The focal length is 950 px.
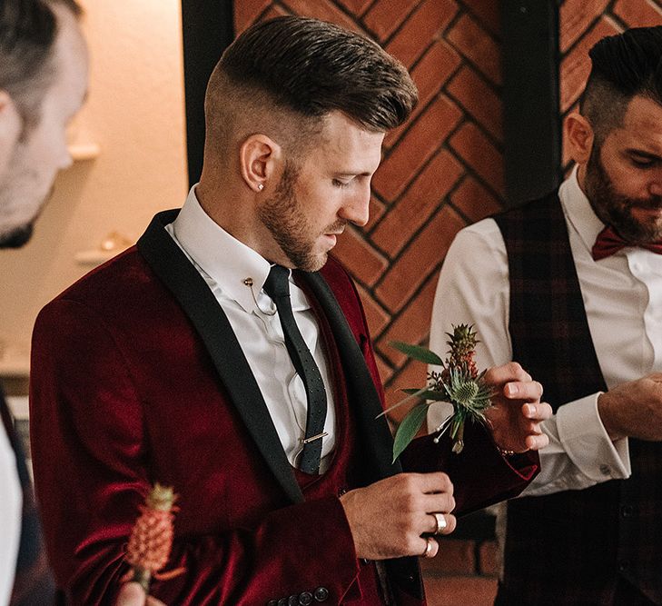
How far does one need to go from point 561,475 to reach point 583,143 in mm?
732

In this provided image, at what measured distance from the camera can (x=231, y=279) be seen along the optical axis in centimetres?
159

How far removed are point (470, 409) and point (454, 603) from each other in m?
1.77

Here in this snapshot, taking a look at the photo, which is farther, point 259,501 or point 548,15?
point 548,15

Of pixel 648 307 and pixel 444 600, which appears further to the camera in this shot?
pixel 444 600

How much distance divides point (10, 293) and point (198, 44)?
1248mm

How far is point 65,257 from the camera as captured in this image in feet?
12.0

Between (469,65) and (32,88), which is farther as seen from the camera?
(469,65)

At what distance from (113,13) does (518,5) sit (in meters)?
1.62

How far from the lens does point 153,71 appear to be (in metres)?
3.62

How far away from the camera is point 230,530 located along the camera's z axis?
146 centimetres

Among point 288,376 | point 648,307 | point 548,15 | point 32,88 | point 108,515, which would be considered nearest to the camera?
point 32,88

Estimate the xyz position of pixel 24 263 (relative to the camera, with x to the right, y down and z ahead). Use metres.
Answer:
(-1.15, -0.15, 3.56)

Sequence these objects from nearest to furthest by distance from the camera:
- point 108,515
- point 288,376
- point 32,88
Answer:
point 32,88
point 108,515
point 288,376

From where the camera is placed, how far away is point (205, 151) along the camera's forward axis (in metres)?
1.65

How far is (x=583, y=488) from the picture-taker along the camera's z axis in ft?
6.62

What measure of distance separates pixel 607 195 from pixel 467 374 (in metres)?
0.70

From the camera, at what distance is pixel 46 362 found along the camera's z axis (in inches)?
55.1

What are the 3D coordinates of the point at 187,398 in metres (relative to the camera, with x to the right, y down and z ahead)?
(-0.22, 0.15, 1.45)

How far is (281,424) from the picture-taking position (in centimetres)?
155

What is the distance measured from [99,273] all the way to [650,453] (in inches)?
48.5

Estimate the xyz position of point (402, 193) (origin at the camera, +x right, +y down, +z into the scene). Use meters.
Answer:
(0.23, -0.36, 3.09)

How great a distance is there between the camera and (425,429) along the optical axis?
3035 mm
